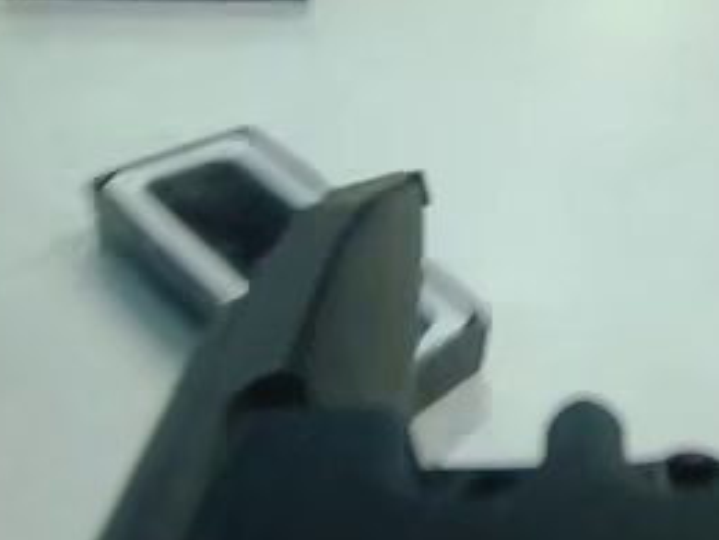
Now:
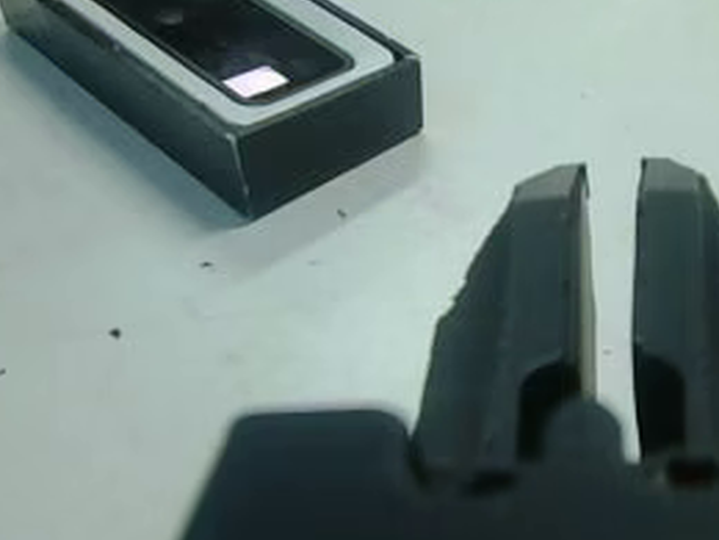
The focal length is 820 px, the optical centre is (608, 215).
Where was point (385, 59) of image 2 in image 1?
[461, 324]
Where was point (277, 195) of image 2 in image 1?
hidden
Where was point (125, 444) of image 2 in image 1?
out of view
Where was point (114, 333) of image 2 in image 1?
out of view
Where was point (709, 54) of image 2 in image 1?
out of view
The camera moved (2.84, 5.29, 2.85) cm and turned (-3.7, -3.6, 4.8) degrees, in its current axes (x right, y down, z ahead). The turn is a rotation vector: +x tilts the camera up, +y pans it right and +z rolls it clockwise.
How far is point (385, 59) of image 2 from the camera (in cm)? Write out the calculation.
Match in image 1: (461, 324)
Lens distortion: small
Without the rotation = (461, 324) rotated by (3.7, 3.6, -4.8) degrees = (522, 279)
Shift in y = 279 − 59 = 220 px
Pixels from centre = 279 − 215 = 64 px
Depth = (focal length × move down − pixels from centre × move ahead) ÷ shift = (820 × 5.29 − 64 × 2.85) ÷ 220 = (4337.8 − 182.4) ÷ 220 = 4155.4 ÷ 220 = 18.9 cm
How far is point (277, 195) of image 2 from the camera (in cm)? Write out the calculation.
Match in image 1: hidden, so can't triangulate
Depth by eye ≈ 17.8 cm
